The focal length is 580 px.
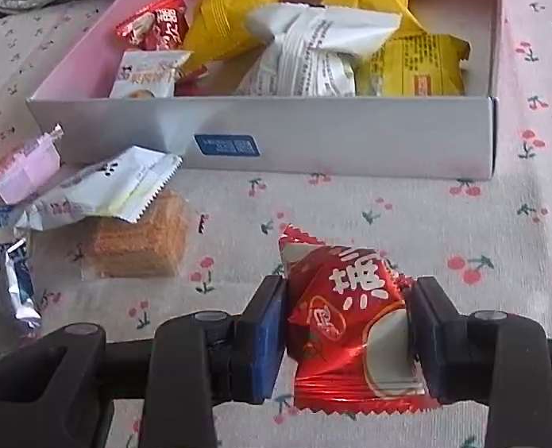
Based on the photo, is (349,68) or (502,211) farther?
(349,68)

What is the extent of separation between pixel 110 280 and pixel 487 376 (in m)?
0.207

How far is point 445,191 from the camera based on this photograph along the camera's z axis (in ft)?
0.824

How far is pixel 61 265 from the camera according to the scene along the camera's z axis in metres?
0.282

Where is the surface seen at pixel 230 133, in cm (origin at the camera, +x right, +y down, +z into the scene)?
(-2.1, -4.2, 27.4)

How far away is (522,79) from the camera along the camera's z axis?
288 millimetres

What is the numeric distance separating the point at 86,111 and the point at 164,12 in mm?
99

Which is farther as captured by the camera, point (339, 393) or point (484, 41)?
point (484, 41)

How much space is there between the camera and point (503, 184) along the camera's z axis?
24.5 cm

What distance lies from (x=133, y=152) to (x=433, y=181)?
0.465ft

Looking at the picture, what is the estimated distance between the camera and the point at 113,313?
0.833 ft

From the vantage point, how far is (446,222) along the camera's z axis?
0.240 meters

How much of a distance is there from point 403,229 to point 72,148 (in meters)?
0.196

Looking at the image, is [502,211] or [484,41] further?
[484,41]

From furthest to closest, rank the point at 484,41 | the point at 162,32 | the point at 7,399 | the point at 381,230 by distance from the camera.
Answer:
the point at 162,32
the point at 484,41
the point at 381,230
the point at 7,399

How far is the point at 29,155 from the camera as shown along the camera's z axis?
0.283 m

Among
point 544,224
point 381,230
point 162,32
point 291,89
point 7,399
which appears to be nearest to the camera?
point 7,399

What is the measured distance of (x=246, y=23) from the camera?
28.9cm

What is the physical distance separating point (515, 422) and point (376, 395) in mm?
55

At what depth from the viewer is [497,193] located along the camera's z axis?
242 mm

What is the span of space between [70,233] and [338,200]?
0.141 m

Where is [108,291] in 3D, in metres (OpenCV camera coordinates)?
(-0.077, 0.032, 0.262)

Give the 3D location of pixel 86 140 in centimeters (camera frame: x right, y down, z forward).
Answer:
(-10.6, -4.4, 31.7)
